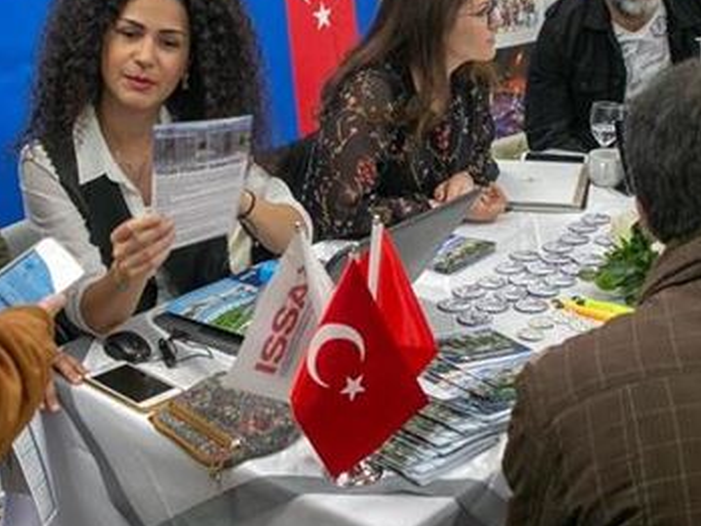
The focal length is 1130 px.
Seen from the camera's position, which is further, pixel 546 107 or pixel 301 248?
pixel 546 107

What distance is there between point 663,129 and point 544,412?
334 millimetres

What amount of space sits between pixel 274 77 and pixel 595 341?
253cm

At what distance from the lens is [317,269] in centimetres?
143

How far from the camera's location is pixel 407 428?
1.54 meters

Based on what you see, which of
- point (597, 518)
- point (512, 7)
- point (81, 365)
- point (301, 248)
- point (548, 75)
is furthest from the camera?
point (512, 7)

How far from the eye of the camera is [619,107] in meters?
2.69

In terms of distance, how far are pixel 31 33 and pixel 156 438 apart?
5.49ft

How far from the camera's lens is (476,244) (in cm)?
226

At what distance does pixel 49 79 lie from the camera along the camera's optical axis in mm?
2130

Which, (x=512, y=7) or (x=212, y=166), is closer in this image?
(x=212, y=166)

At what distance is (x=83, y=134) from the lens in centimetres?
212

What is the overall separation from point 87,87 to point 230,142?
2.43 ft

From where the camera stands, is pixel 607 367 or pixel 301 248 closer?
pixel 607 367

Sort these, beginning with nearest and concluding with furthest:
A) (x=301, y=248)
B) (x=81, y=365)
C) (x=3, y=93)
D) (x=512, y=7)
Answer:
1. (x=301, y=248)
2. (x=81, y=365)
3. (x=3, y=93)
4. (x=512, y=7)

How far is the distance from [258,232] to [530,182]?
0.75m

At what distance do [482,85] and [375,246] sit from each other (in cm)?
138

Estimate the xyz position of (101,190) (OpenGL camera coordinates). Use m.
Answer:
(-0.46, 0.13, -2.08)

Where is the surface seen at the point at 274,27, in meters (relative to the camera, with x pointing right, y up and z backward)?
(-0.24, 0.74, -3.51)

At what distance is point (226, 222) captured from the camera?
5.21 ft

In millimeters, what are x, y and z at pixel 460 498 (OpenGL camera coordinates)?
(135, -287, -1399)

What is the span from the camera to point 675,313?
43.8 inches

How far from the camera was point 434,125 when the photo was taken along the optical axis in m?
2.62
